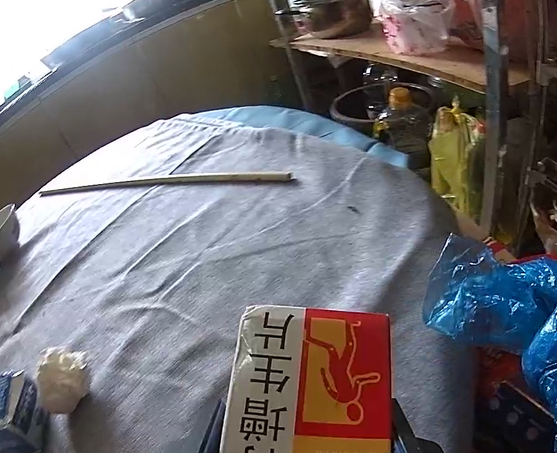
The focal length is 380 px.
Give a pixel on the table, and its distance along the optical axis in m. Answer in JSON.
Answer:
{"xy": [174, 269], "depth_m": 0.333}

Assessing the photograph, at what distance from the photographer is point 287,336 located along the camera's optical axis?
0.108 meters

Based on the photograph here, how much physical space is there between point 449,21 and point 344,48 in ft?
0.885

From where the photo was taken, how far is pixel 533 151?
1.633 feet

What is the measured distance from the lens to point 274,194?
1.218 feet

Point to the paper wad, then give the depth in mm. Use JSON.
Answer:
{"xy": [64, 380], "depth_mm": 242}

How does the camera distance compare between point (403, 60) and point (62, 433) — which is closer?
point (62, 433)

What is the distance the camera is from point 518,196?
0.592m

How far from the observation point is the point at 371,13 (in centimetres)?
83.4

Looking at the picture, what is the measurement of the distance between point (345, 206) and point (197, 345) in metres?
0.165

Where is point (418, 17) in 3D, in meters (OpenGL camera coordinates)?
(0.220, 0.364, -0.538)

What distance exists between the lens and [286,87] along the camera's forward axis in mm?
1586

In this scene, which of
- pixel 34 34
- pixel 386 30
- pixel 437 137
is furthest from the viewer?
pixel 34 34

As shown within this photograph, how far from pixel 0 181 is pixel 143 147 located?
116.5cm

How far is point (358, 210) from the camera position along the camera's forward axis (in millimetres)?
310

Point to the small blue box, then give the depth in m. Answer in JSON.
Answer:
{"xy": [10, 421], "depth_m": 0.210}

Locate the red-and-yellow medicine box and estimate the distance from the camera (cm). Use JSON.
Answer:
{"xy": [304, 443], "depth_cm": 8.7}

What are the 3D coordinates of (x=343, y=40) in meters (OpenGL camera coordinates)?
(0.143, 0.450, -0.822)

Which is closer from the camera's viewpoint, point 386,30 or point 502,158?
point 502,158

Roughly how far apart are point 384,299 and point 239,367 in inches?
6.04

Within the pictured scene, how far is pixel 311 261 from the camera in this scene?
289 mm
